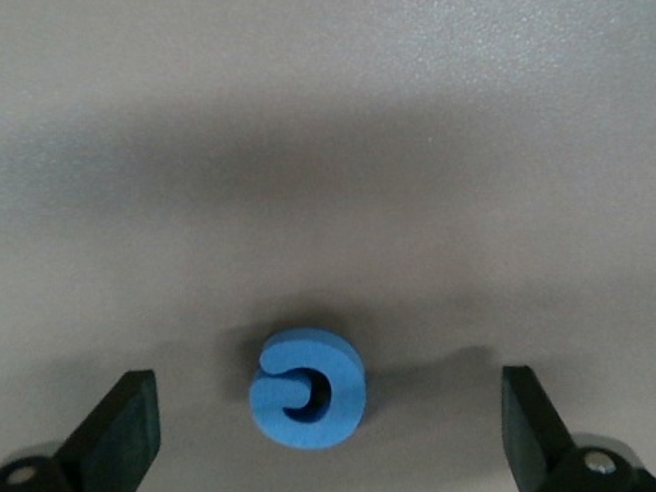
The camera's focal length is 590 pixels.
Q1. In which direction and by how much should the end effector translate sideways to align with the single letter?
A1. 0.5 centimetres to the left.

